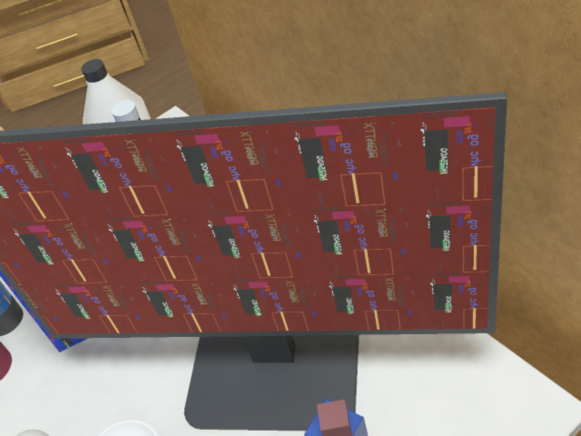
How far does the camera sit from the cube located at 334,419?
68.4 cm.
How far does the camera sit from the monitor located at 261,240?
74.1 cm.
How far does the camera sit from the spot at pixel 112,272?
81.0 cm.
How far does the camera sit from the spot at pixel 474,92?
76.1 cm.
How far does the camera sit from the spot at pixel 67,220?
74.9 cm.
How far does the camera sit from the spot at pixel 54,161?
68.4 cm.
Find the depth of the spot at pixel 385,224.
70.4 cm.
